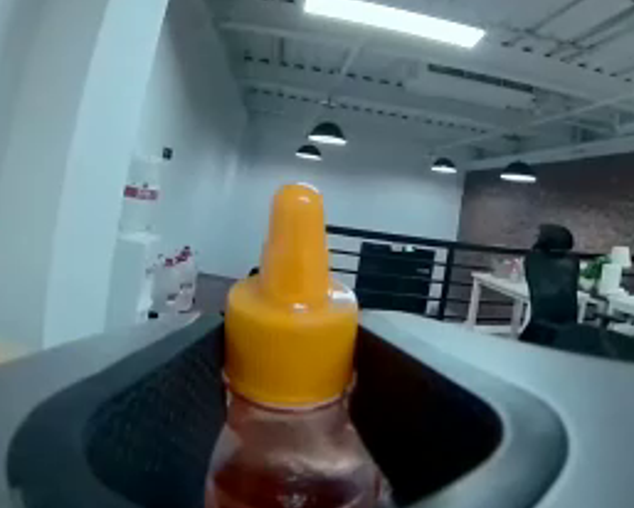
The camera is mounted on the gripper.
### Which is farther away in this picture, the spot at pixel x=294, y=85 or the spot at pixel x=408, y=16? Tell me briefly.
Probably the spot at pixel x=294, y=85.

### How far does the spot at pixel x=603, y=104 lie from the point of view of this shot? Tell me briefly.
It's roughly 3.38 meters from the lens.

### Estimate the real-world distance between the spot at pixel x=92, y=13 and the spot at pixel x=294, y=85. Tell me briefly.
It comes to 3.51 meters.

